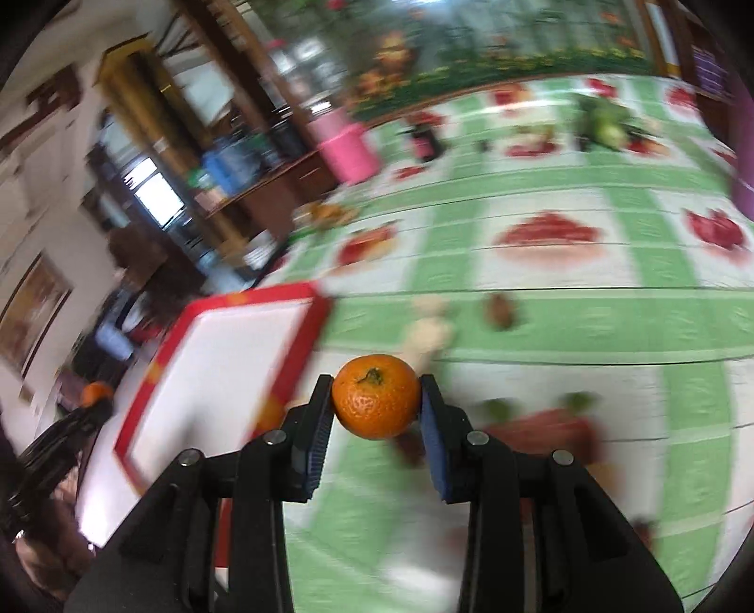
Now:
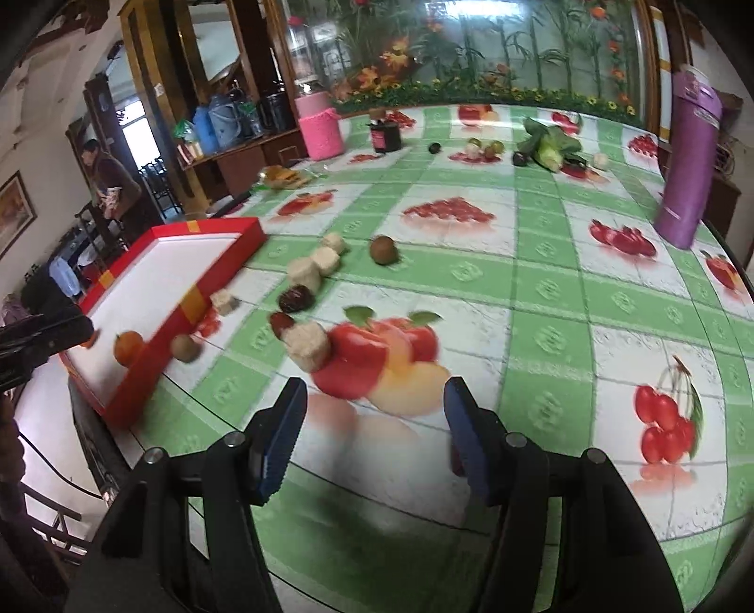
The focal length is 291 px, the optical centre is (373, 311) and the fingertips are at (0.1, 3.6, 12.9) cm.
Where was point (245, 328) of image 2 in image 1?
[350, 443]
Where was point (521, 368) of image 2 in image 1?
[682, 441]
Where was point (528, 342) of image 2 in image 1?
[684, 406]
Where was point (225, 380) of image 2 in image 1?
[345, 514]
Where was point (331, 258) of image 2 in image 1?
[443, 332]
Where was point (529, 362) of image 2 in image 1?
[688, 432]
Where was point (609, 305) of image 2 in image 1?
[733, 329]
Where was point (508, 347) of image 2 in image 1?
[669, 419]
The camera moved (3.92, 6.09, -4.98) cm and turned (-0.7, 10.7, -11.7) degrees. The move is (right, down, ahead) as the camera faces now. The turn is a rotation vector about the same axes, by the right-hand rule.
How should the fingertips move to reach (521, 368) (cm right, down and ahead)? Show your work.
Match in image 1: (682, 441)
Lens distortion: too large to triangulate
Depth by eye ≈ 14.9 cm
Right of the camera ≈ 8.5 cm
Down from the camera ≈ 3.3 cm
From the fingertips = (right, down, depth) − fingertips = (8.5, 3.3, 14.9) − (0.1, 3.6, 12.9) = (8.4, -0.3, 2.0) cm
Between the fingers? no
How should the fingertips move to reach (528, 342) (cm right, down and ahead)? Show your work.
Match in image 1: (684, 406)
Lens distortion: too large to triangulate
Depth by eye ≈ 16.0 cm
Right of the camera ≈ 9.6 cm
Down from the camera ≈ 1.9 cm
From the fingertips = (right, down, depth) − fingertips = (9.6, 1.9, 16.0) − (0.1, 3.6, 12.9) = (9.5, -1.7, 3.1) cm
Between the fingers? no
